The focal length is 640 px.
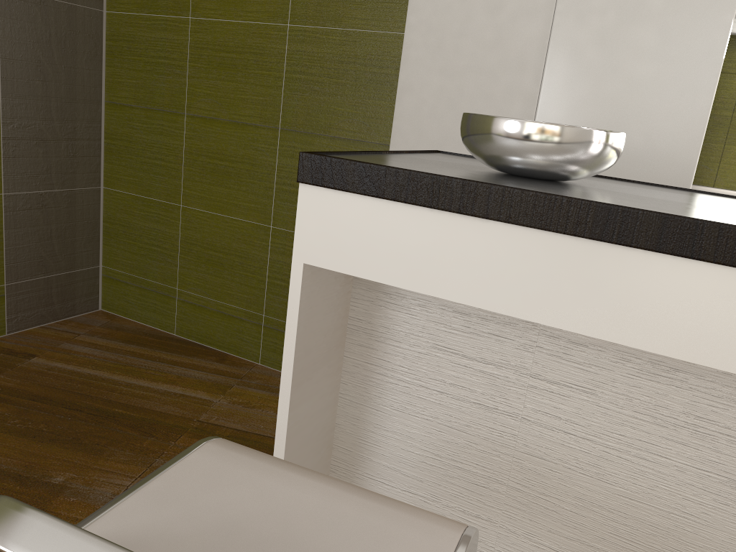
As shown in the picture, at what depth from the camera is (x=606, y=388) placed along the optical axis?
1.14 m

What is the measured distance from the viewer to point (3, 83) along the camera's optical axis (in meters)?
2.67

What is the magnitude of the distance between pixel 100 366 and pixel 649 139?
2.33 m

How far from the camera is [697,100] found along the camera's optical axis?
1991 mm

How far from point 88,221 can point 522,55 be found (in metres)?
2.24

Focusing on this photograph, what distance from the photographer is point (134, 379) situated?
8.77 ft

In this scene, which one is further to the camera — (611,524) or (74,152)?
(74,152)

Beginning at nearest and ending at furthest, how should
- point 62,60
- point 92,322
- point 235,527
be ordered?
point 235,527 < point 62,60 < point 92,322

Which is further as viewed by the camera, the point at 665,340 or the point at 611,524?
the point at 611,524

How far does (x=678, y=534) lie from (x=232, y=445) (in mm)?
807

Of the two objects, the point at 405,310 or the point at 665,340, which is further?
the point at 405,310

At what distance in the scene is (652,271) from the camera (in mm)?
884

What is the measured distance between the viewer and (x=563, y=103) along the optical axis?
2172 mm

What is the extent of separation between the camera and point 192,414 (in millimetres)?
2455

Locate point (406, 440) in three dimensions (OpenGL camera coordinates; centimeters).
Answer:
(8, -35, -135)

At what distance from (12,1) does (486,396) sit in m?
2.58

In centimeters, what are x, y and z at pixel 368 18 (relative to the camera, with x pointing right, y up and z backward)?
(0, 98, -243)

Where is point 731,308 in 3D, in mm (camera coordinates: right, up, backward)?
(483, -44, -848)

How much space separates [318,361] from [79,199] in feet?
7.65

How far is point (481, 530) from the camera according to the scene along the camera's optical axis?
51.6 inches

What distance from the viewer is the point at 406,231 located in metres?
1.04

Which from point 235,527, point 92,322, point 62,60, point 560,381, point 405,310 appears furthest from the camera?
point 92,322

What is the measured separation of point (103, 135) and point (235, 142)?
0.82m
